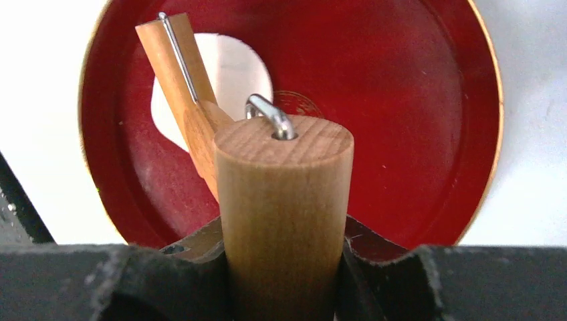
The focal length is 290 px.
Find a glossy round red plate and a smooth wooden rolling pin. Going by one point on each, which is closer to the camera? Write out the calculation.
Glossy round red plate: at (380, 65), depth ≈ 21.2 cm
Smooth wooden rolling pin: at (284, 176), depth ≈ 6.4 cm
Depths: 6.4 < 21.2
Closer: smooth wooden rolling pin
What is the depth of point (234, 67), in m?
0.213
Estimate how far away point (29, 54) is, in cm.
23.2
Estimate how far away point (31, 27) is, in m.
0.228
